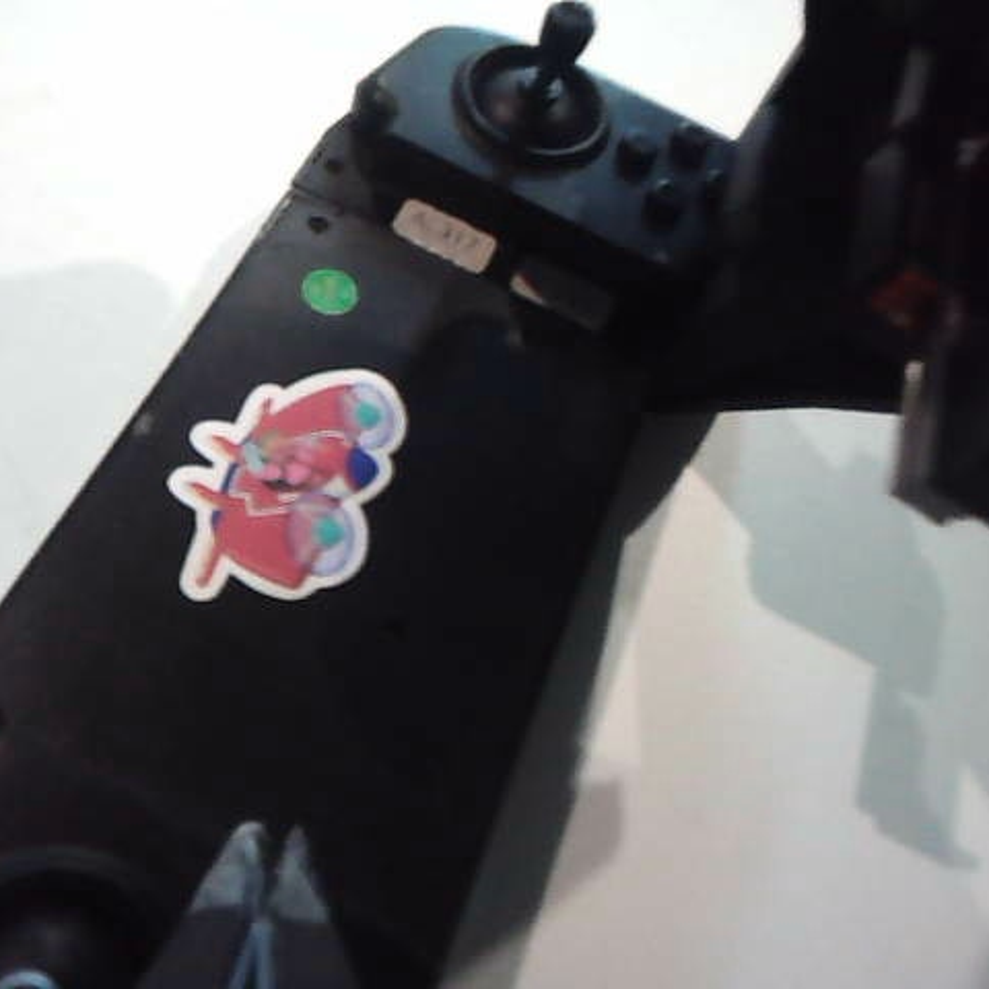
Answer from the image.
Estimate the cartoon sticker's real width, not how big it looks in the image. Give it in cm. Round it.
4 centimetres
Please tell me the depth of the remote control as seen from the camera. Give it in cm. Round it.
14 centimetres
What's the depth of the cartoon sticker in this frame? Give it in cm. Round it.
16 centimetres
